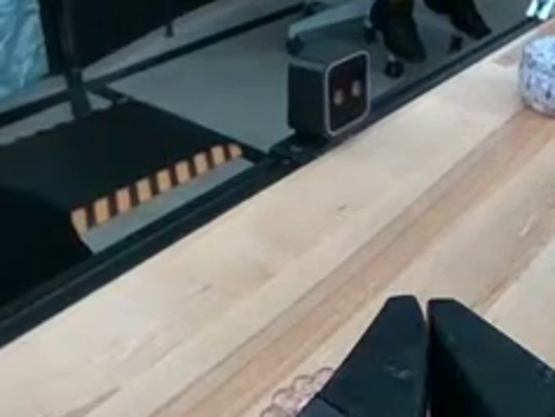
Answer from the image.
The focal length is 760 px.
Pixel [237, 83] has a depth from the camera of 2.550 m.
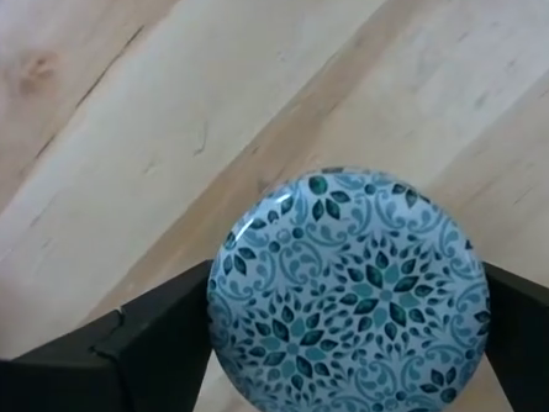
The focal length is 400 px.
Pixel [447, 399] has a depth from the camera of 0.084 m.
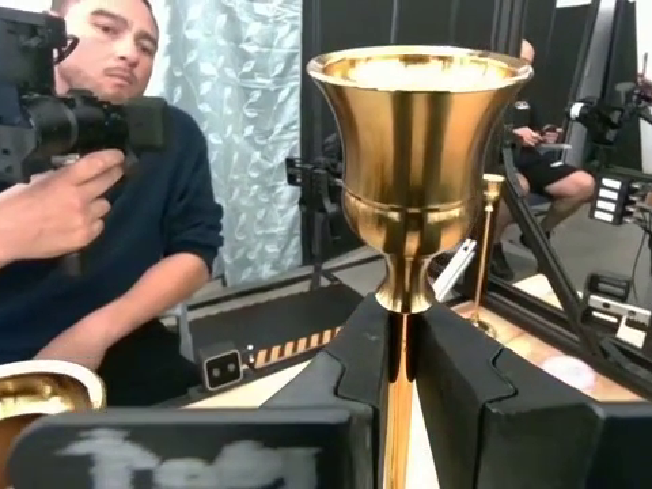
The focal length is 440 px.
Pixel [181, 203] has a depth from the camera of 0.959 m.
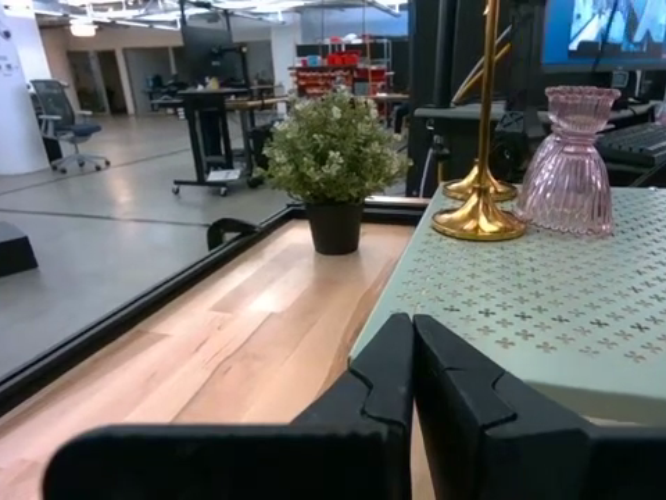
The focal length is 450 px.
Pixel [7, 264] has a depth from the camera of 2.625 m.
